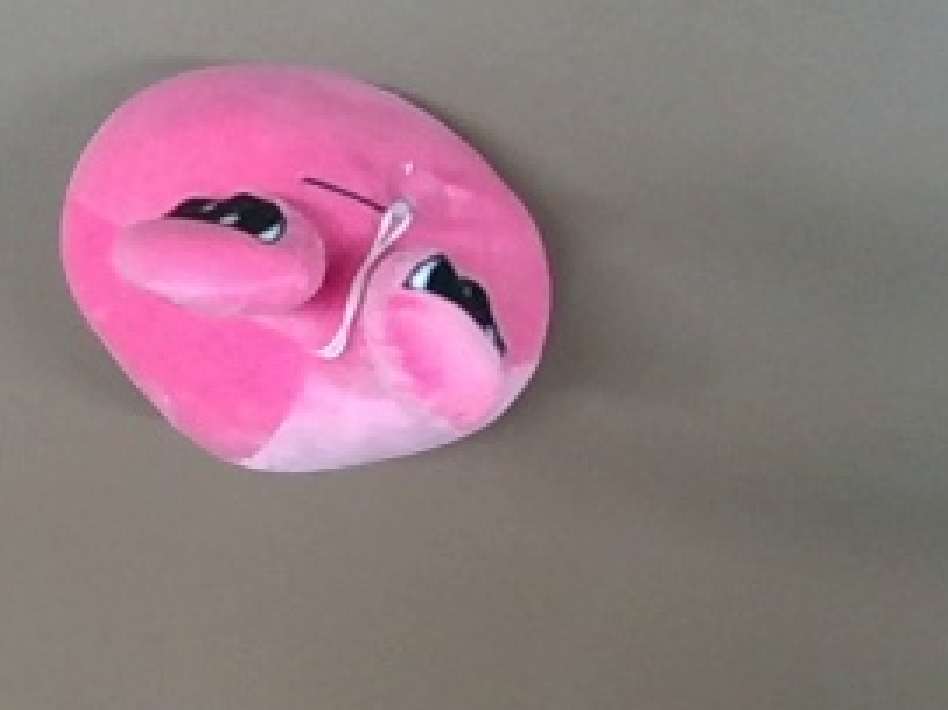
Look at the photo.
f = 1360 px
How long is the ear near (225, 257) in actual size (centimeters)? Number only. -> 6.4
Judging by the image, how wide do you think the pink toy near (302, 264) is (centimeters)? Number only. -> 18.1
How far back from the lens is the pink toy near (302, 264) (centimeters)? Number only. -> 40.3
